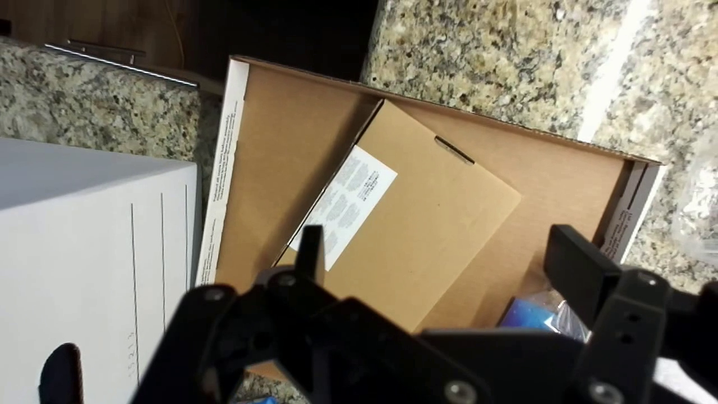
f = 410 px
Q: how far away is the surface at [9, 296] from the camera in this shot
Round it.
A: 24 centimetres.
Q: What is the depth separation between the surface at [519, 388] and the counter at pixel [460, 56], the farther of the two? Round it.
A: 31 centimetres.
Q: What's the depth of the flat brown carton at pixel [431, 225] in this frame? Round it.
A: 41 centimetres.
Q: Between the surface at [382, 251] and the surface at [323, 302], which is at greater depth?
A: The surface at [382, 251].
Q: Q: distance between the flat brown carton at pixel [431, 225] and the counter at pixel [460, 56]? Round it.
A: 16 centimetres.
Q: What is the distance between the camera and the shallow cardboard tray at pixel [286, 139]? Round it.
A: 43 centimetres.
